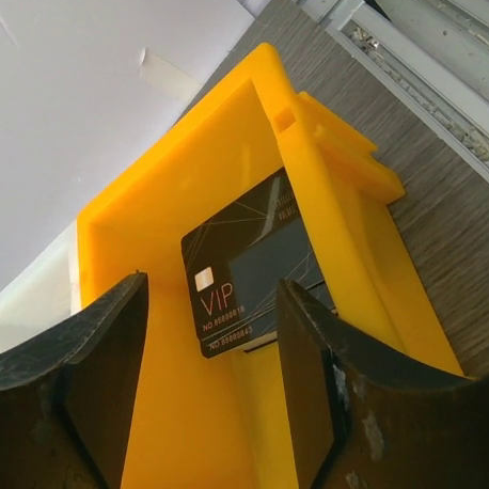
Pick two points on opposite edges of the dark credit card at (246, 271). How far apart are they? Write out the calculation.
Real size ≈ 6.2 cm
Opposite edges: (225, 208), (271, 341)
Apparent size = √((271 − 225)² + (341 − 208)²) = 141 px
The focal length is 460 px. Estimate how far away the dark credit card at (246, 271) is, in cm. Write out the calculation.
Depth = focal length × real size / apparent size = 460 × 6.2 / 141 = 20.2 cm
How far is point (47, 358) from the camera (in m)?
0.081
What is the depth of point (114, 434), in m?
0.106
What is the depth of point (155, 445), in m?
0.190
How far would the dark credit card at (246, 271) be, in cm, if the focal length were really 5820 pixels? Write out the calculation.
Depth = focal length × real size / apparent size = 5820 × 6.2 / 141 = 255.9 cm
